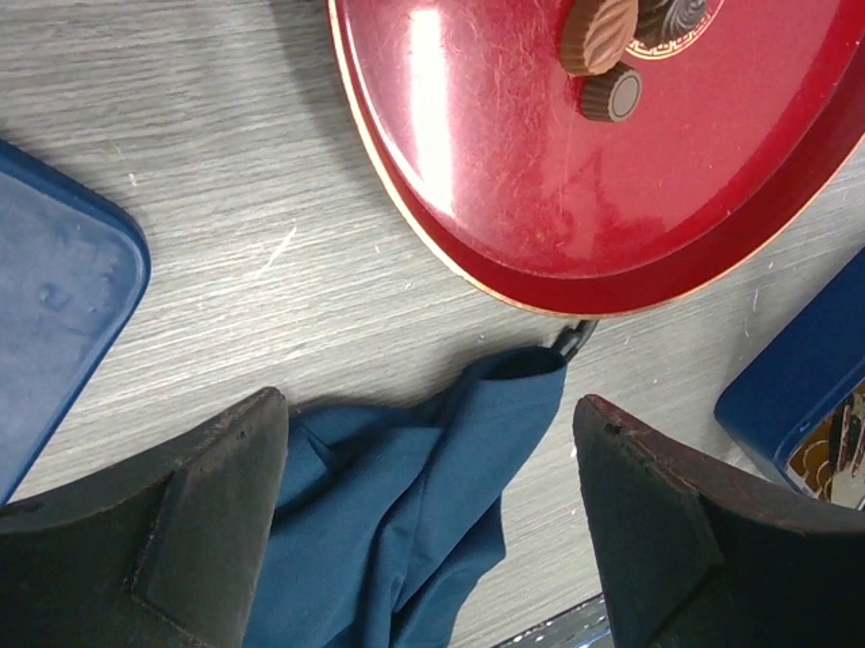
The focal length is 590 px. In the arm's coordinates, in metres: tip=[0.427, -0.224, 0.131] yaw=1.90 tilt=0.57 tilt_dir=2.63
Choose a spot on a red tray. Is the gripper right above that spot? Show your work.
Red tray: pixel (591, 216)
Going straight down, the gripper lands at: (313, 253)
Error right in the image ≈ 0.136 m
Error up in the image ≈ -0.002 m
Image right, in the arm's axes = (cos(yaw), sin(yaw)) = (cos(1.90), sin(1.90)) = (-0.323, 0.946)
Image up, in the arm's axes = (-sin(yaw), cos(yaw)) = (-0.946, -0.323)
Move = error right × image right + error up × image up = 0.136 × (-0.323, 0.946) + (-0.002) × (-0.946, -0.323) = (-0.042, 0.129) m
Goal = tip + move = (0.427, -0.224) + (-0.042, 0.129) = (0.385, -0.095) m
Distance to move = √((-0.042)² + 0.129²) = 0.136 m
Lined up (within 0.02 m)? 0.136 ≥ 0.02, so no
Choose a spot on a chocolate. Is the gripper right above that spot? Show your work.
Chocolate: pixel (591, 50)
Going straight down, the gripper lands at: (313, 253)
Error right in the image ≈ 0.110 m
Error up in the image ≈ 0.073 m
Image right, in the arm's axes = (cos(yaw), sin(yaw)) = (cos(1.90), sin(1.90)) = (-0.323, 0.946)
Image up, in the arm's axes = (-sin(yaw), cos(yaw)) = (-0.946, -0.323)
Move = error right × image right + error up × image up = 0.110 × (-0.323, 0.946) + 0.073 × (-0.946, -0.323) = (-0.105, 0.080) m
Goal = tip + move = (0.427, -0.224) + (-0.105, 0.080) = (0.322, -0.144) m
Distance to move = √((-0.105)² + 0.080²) = 0.132 m
Lined up (within 0.02 m)? 0.132 ≥ 0.02, so no
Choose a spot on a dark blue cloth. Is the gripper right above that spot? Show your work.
Dark blue cloth: pixel (384, 547)
Going straight down, the gripper lands at: (313, 253)
Error right in the image ≈ 0.014 m
Error up in the image ≈ -0.152 m
Image right, in the arm's axes = (cos(yaw), sin(yaw)) = (cos(1.90), sin(1.90)) = (-0.323, 0.946)
Image up, in the arm's axes = (-sin(yaw), cos(yaw)) = (-0.946, -0.323)
Move = error right × image right + error up × image up = 0.014 × (-0.323, 0.946) + (-0.152) × (-0.946, -0.323) = (0.139, 0.062) m
Goal = tip + move = (0.427, -0.224) + (0.139, 0.062) = (0.566, -0.162) m
Distance to move = √(0.139² + 0.062²) = 0.152 m
Lined up (within 0.02 m)? 0.152 ≥ 0.02, so no
